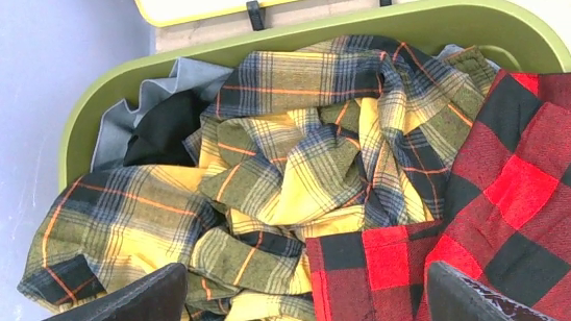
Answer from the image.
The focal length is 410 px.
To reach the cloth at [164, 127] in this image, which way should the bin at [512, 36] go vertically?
down
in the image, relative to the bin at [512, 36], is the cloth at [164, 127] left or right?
left
